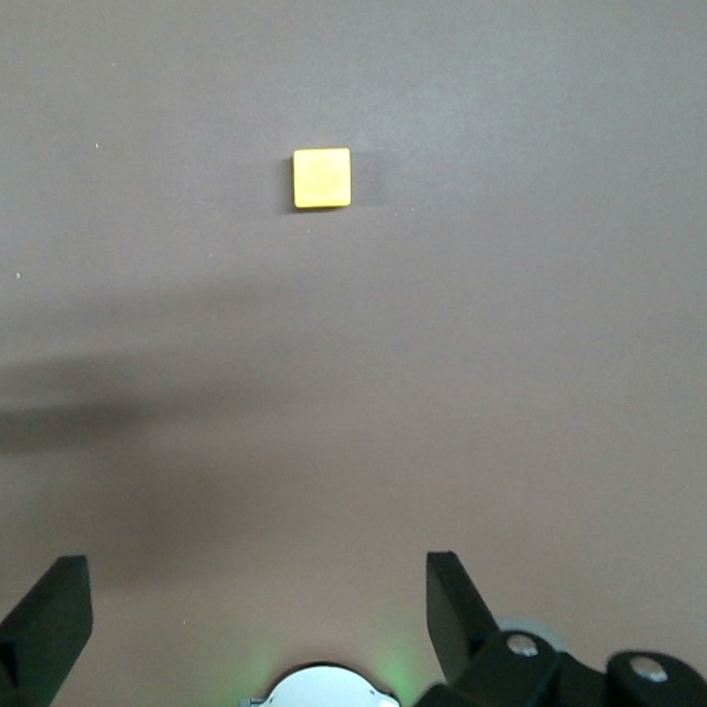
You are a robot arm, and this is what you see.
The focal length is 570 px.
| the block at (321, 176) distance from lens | 51.9 cm |
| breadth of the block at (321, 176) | 5.4 cm |
